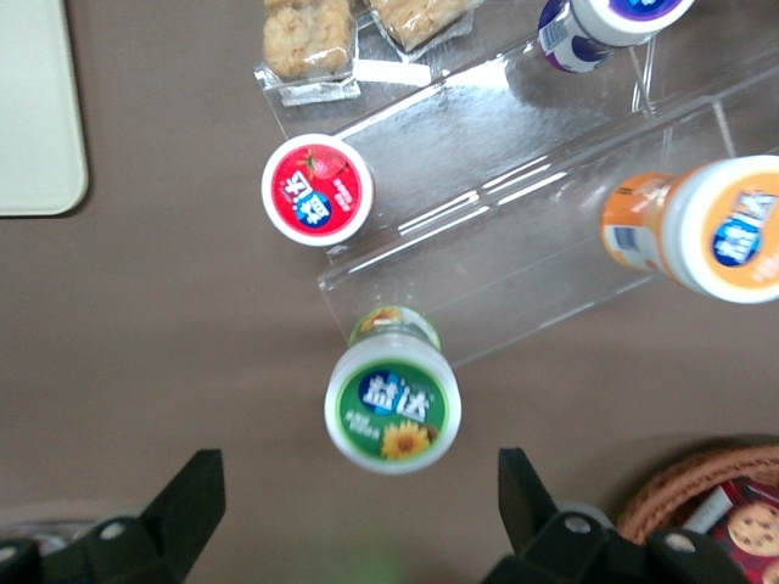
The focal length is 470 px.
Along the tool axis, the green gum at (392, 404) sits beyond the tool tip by 3 centimeters.
